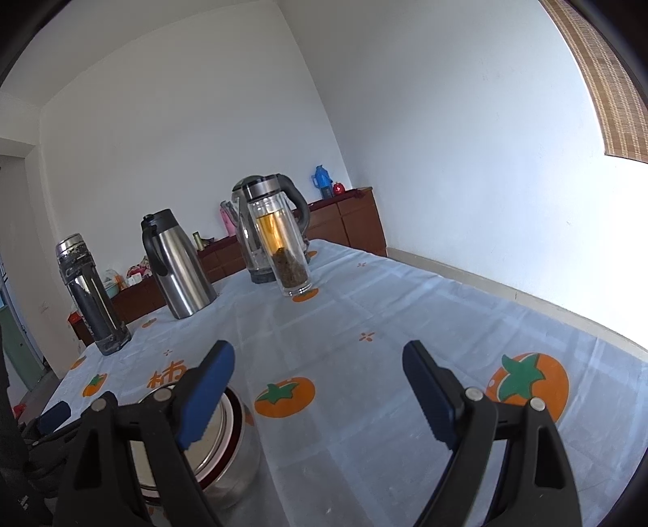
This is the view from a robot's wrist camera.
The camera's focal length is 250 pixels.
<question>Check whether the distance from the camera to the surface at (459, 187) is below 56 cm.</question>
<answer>no</answer>
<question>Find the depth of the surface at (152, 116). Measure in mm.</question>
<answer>1822 mm</answer>
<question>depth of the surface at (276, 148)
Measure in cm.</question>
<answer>236.9 cm</answer>
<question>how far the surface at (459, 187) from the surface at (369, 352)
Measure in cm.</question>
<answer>160.5 cm</answer>
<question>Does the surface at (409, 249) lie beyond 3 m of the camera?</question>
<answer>no</answer>
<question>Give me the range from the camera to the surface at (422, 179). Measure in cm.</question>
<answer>168.8 cm</answer>
